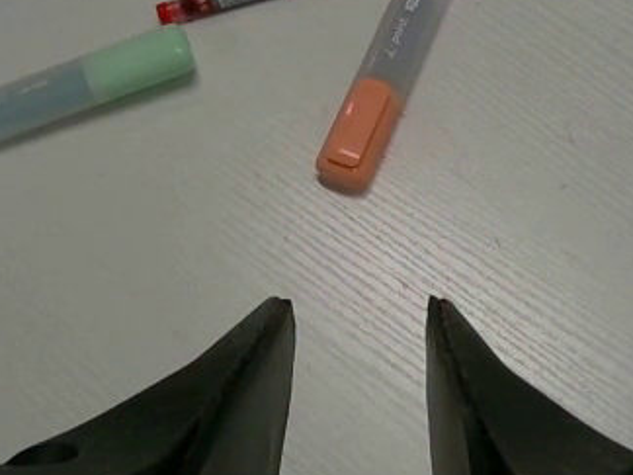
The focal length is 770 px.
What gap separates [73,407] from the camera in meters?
0.309

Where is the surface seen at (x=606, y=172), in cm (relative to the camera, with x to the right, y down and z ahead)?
(12.3, -2.7, 31.5)

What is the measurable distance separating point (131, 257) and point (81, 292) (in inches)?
0.97

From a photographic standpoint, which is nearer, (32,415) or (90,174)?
(32,415)

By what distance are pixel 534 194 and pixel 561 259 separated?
0.030 m

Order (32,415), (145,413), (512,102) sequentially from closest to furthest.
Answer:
(145,413)
(32,415)
(512,102)

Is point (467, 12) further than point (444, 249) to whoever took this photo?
Yes

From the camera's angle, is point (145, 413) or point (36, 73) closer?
point (145, 413)

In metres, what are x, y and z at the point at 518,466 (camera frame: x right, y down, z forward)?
(0.019, 0.022, 0.071)

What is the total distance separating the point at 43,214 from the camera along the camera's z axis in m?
0.338

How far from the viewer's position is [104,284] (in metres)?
0.324

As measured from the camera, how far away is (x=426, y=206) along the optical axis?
0.319 meters

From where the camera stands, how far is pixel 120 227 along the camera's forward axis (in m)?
0.332

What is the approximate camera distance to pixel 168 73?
0.340m

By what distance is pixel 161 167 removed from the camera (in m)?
0.339

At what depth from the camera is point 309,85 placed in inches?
13.56

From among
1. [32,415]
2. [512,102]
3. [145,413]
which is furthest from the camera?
[512,102]

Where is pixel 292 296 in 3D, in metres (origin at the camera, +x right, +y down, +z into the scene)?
(-0.009, 0.024, 0.313)

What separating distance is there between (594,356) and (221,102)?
193 millimetres

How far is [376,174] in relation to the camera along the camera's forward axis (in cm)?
32.7

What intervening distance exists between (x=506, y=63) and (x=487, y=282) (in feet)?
0.337

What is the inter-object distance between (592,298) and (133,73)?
21.5cm

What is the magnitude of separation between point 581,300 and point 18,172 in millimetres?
245
